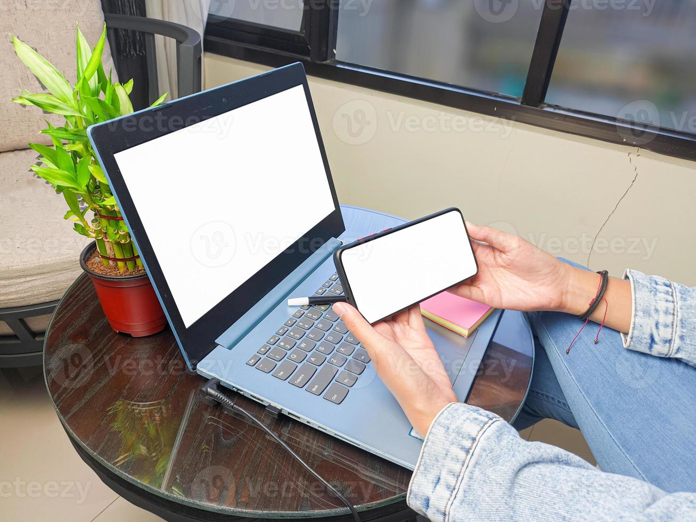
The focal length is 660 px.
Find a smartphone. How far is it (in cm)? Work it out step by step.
Position in the image: (406, 263)
Opposite edges: (343, 290), (468, 238)
Size in pixels = sqrt((468 - 343)^2 + (290 - 238)^2) = 135 px
Real size ≈ 13.5 cm
Distance = focal length * real size / size in pixels = 660 * 13.5 / 135 = 66.0 cm
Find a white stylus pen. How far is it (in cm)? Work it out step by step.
Position in the image: (315, 301)
Opposite edges: (287, 303), (345, 299)
Size in pixels = sqrt((345 - 287)^2 + (303 - 299)^2) = 58 px
Real size ≈ 6.2 cm
Distance = focal length * real size / size in pixels = 660 * 6.2 / 58 = 70.6 cm
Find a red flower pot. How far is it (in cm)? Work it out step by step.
Position in the image: (127, 301)
Opposite edges: (80, 254), (159, 331)
Size in pixels = sqrt((159 - 80)^2 + (331 - 254)^2) = 110 px
Real size ≈ 11.2 cm
Distance = focal length * real size / size in pixels = 660 * 11.2 / 110 = 67.2 cm
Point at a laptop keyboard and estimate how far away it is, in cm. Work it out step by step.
Position in the image: (314, 350)
Opposite edges: (246, 361), (360, 346)
Size in pixels = sqrt((360 - 246)^2 + (361 - 346)^2) = 115 px
Real size ≈ 11.3 cm
Distance = focal length * real size / size in pixels = 660 * 11.3 / 115 = 64.9 cm
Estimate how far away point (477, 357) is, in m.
0.672
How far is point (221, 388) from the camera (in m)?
0.635
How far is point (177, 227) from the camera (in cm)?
61.0
